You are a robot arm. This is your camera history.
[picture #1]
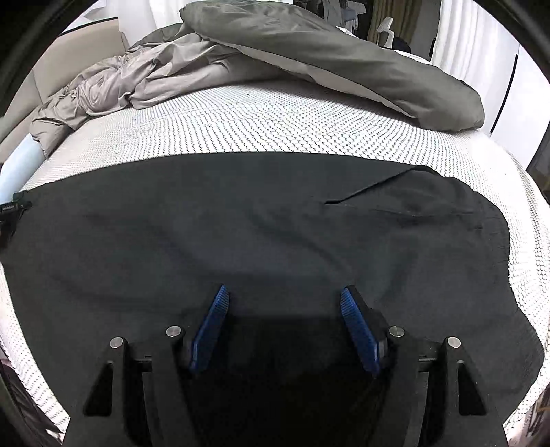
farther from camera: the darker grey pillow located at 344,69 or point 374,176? darker grey pillow located at 344,69
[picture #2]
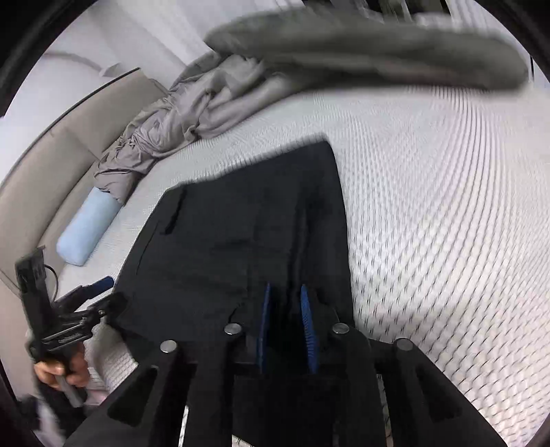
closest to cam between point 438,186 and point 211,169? point 438,186
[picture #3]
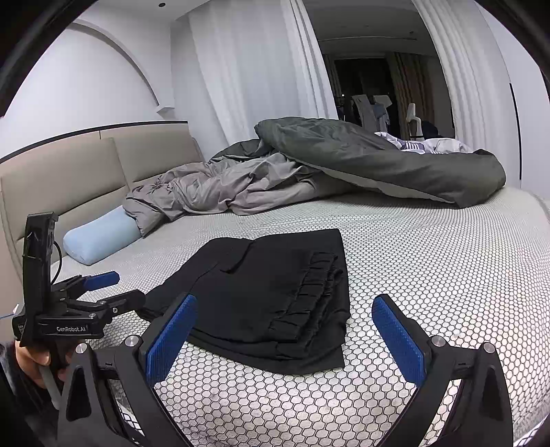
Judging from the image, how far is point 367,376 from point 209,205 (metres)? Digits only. 0.883
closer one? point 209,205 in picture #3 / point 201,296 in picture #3 point 201,296 in picture #3
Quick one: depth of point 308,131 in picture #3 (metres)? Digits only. 0.779
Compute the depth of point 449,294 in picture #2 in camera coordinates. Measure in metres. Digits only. 0.109
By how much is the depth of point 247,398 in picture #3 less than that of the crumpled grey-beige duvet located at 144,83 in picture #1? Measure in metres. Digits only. 0.319
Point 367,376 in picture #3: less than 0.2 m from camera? yep
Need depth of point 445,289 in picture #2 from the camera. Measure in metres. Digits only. 0.112
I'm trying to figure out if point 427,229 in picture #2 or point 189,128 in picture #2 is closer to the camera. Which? point 427,229 in picture #2
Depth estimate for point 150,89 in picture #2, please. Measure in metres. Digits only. 1.378
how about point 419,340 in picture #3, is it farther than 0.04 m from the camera yep
